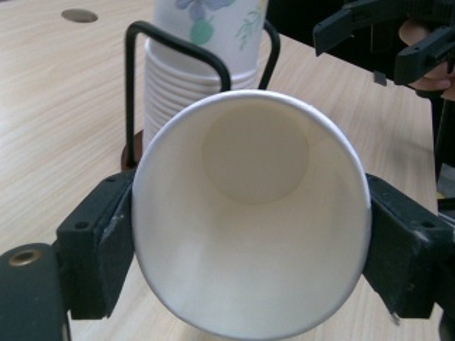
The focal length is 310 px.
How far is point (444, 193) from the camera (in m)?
1.51
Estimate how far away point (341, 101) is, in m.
0.44
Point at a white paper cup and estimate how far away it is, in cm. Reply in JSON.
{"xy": [252, 199], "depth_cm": 12.3}
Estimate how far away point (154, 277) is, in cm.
8.7
